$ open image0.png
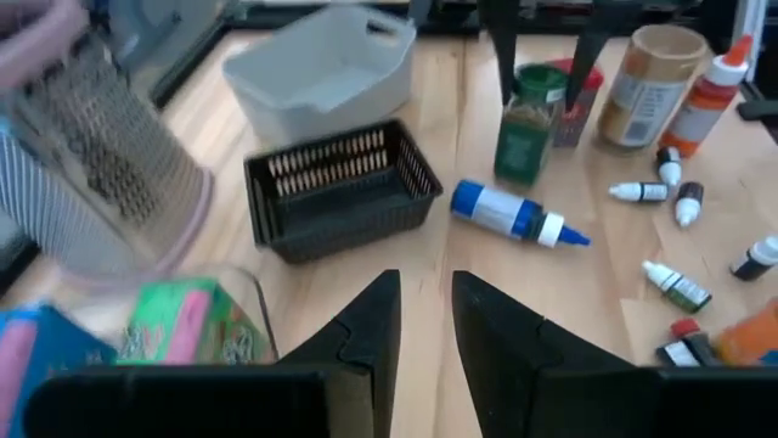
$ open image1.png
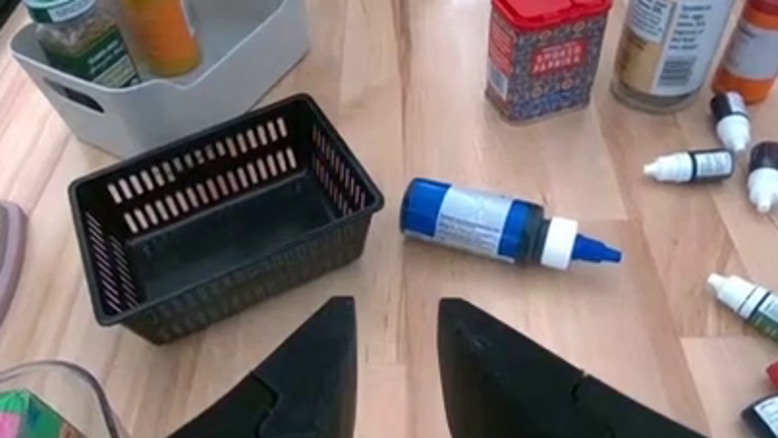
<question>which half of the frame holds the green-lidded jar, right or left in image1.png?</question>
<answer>Left.</answer>
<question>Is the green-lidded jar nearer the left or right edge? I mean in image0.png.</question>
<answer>Right.</answer>
